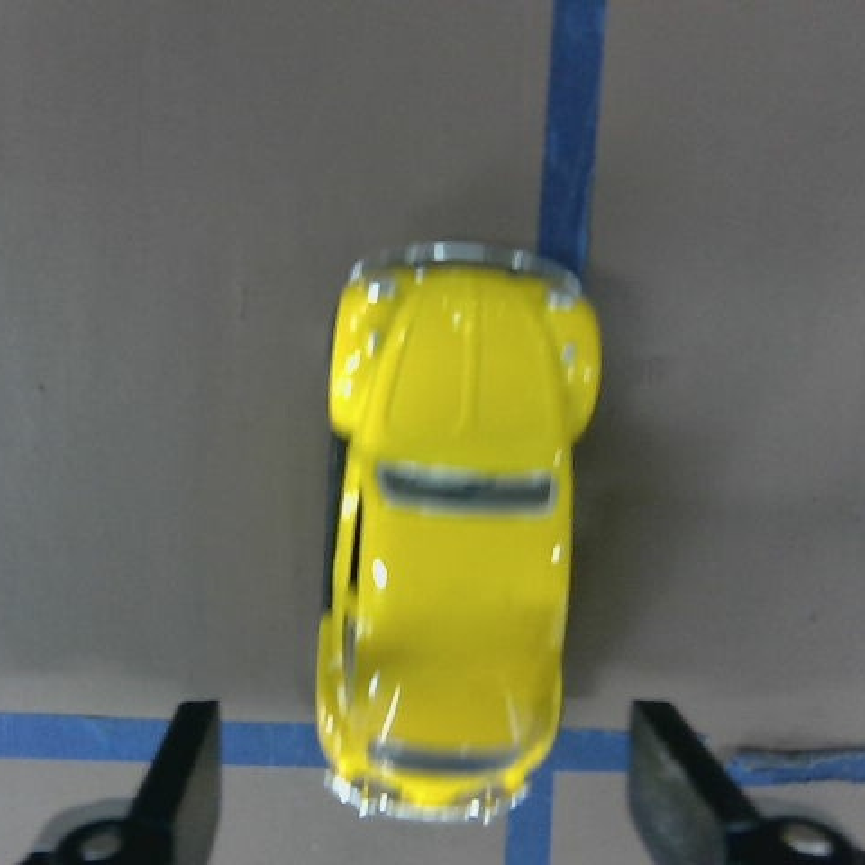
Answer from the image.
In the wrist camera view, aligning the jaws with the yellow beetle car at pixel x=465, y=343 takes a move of 0.2 inches right and 2.9 inches up.
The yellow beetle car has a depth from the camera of 5.4 inches.
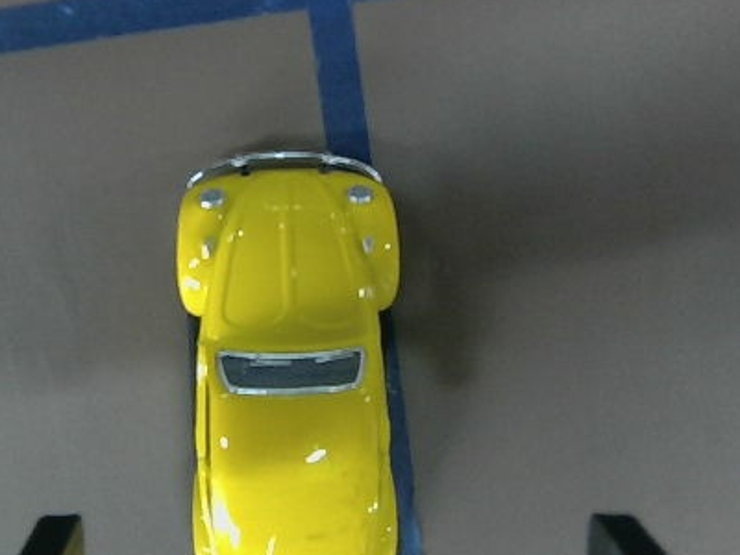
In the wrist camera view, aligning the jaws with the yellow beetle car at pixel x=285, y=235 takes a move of 0.3 inches left and 2.2 inches up.
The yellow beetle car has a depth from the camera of 6.3 inches.
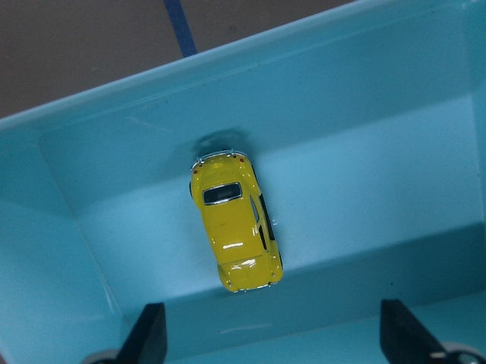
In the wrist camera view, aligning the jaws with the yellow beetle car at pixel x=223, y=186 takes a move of 1.0 inches left and 1.9 inches up.
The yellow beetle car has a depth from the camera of 9.0 inches.
